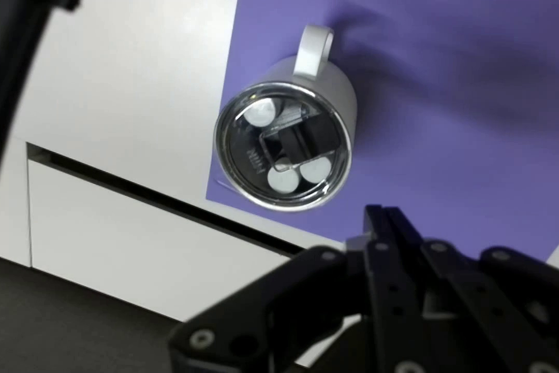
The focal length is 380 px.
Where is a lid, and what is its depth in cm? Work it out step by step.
Location: (281, 136)
Endpoints: (253, 86), (313, 206)
Span in pixels = sqrt((313 - 253)^2 + (206 - 86)^2) = 134 px
True span: about 8.5 cm
Depth = focal length * true span / span in pixels = 380 * 8.5 / 134 = 24.1 cm
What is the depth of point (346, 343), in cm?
8.8
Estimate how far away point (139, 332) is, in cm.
45.5
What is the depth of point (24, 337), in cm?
42.1
